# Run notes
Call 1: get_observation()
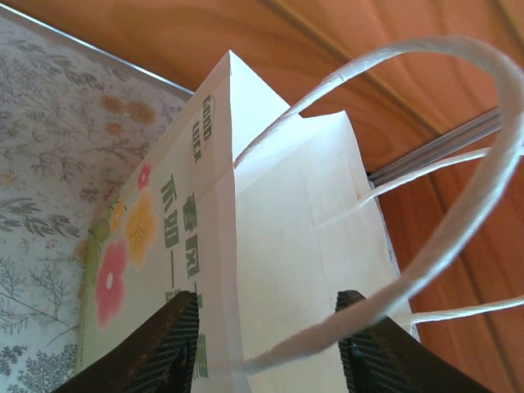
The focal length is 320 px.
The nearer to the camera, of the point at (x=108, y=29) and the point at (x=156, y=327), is the point at (x=156, y=327).
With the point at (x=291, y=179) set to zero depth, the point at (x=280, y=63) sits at 31.7 centimetres.
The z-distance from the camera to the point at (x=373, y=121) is 69.5 centimetres.
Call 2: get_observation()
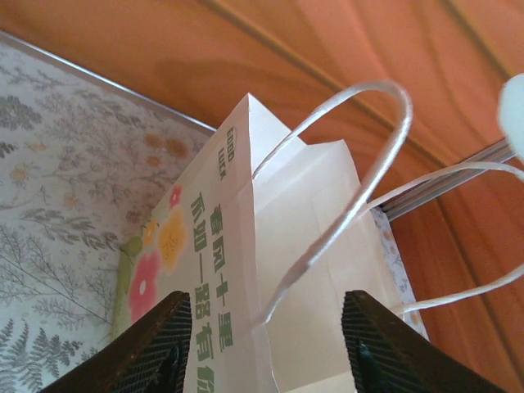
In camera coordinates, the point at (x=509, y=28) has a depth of 51.1 centimetres.
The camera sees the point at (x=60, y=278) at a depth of 32.4 centimetres.
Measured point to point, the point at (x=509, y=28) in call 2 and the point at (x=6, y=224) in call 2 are 74.7 centimetres apart.
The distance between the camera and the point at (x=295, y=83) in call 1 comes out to 57.8 centimetres.
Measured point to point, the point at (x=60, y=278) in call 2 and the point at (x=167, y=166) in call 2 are 21.7 centimetres apart.
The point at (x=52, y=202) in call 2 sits 35.6 centimetres from the camera.
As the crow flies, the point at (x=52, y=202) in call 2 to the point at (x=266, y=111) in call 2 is 28.6 centimetres.
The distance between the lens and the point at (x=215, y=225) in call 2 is 20.2 centimetres.
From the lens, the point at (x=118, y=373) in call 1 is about 5.3 centimetres away.
